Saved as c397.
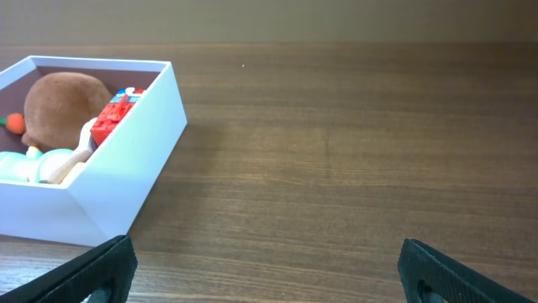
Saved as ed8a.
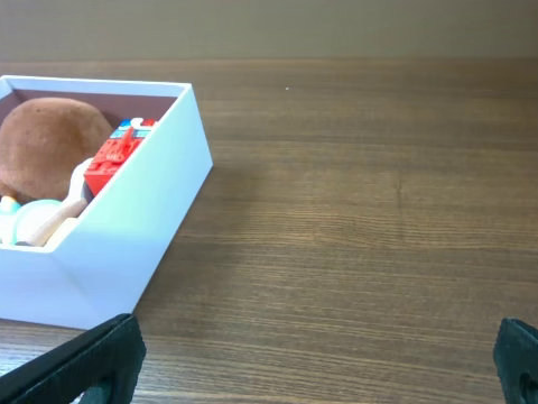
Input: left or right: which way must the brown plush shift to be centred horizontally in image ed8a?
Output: Right
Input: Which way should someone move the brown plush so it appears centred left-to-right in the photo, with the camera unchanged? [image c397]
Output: Right
